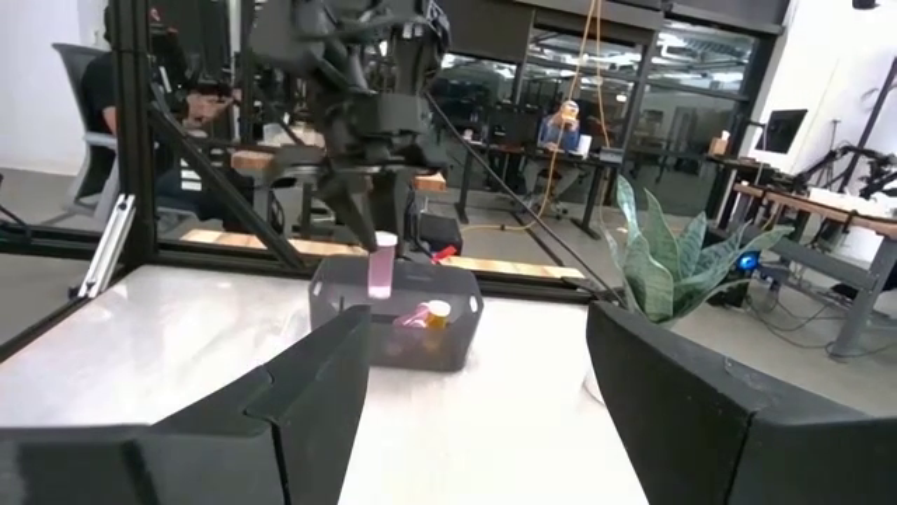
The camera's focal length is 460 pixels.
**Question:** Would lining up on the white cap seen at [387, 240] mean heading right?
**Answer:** No

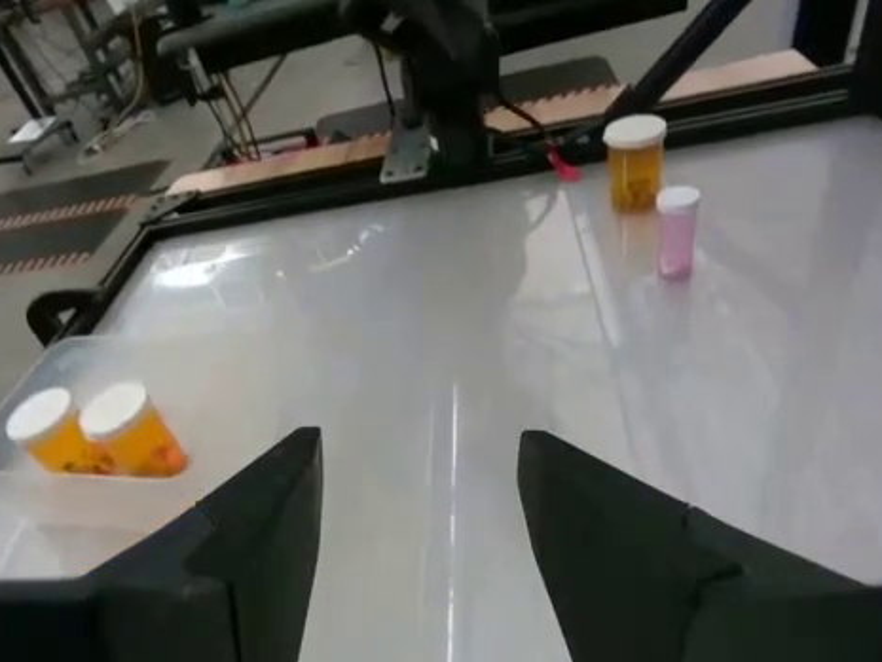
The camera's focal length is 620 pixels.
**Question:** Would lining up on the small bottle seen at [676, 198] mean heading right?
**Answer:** Yes

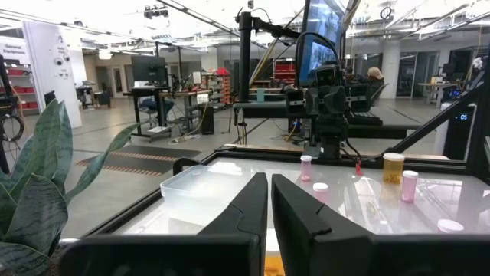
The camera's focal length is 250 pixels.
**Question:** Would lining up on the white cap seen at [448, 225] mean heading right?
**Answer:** Yes

